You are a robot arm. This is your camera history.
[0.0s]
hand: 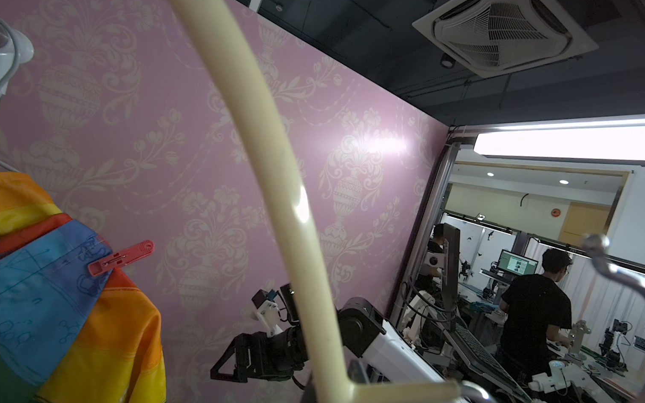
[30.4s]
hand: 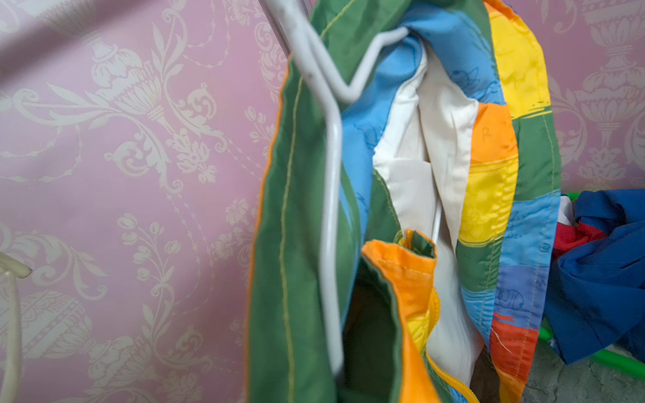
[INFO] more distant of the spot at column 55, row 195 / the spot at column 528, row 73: The spot at column 55, row 195.
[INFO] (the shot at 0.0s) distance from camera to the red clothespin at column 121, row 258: 28.9 cm.
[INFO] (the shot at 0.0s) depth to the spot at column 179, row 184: 58.8 cm.
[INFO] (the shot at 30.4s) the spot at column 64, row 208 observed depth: 38.8 cm.
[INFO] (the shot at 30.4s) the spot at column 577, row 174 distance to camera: 46.1 cm.
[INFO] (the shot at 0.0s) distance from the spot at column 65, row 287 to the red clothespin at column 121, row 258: 4.5 cm.
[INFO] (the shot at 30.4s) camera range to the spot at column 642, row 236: 31.5 cm.
